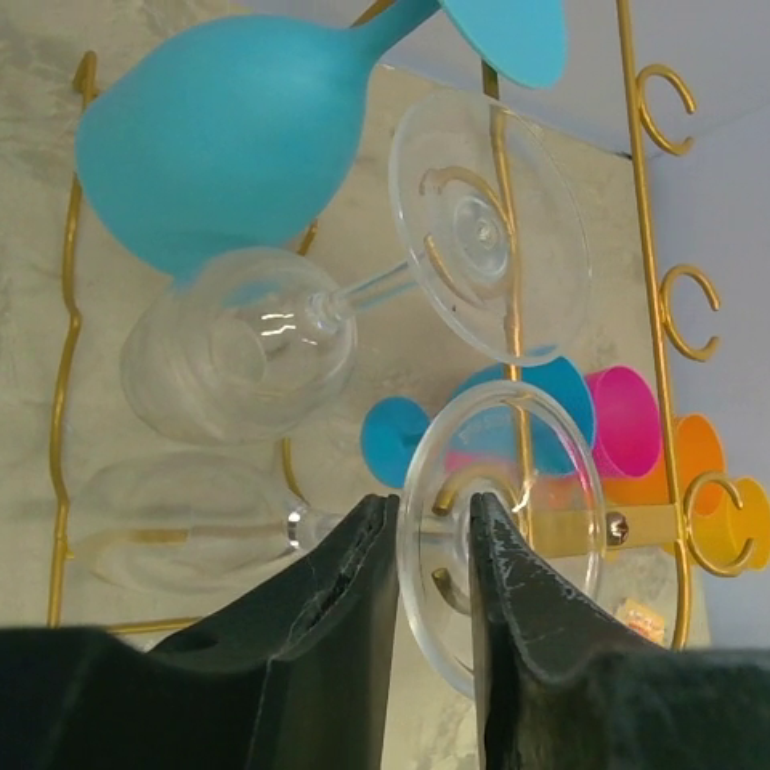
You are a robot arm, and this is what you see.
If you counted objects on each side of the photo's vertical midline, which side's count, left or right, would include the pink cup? right
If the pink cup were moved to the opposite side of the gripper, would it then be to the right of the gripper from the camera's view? no
